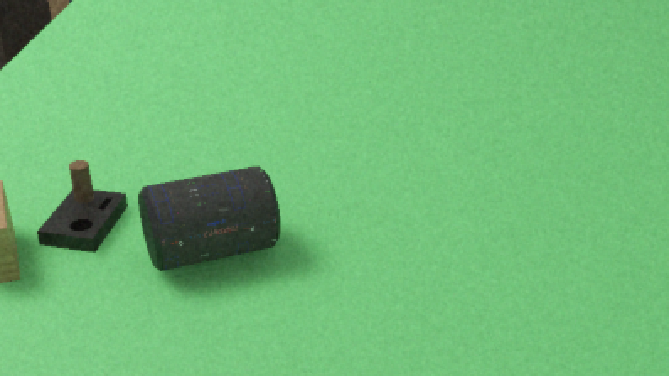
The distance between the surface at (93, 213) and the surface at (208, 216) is 14.2 centimetres.
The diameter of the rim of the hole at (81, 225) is 2.1 centimetres.
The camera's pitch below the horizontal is 31 deg.
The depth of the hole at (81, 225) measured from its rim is 1.1 centimetres.
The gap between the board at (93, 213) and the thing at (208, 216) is 4.1 centimetres.
